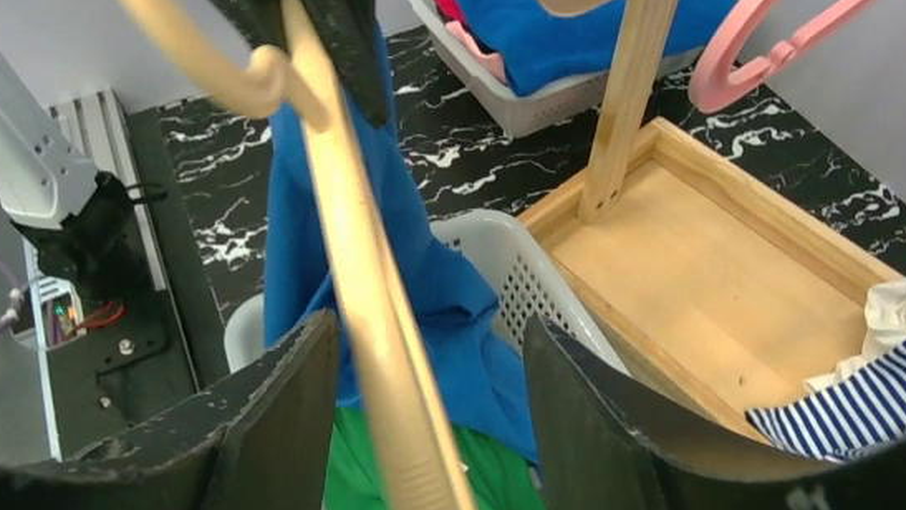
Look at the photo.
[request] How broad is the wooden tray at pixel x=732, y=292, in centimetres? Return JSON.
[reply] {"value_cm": 29.5}
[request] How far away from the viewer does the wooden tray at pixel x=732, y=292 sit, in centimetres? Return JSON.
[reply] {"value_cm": 62.9}
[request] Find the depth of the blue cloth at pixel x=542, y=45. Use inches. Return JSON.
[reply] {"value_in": 25.9}
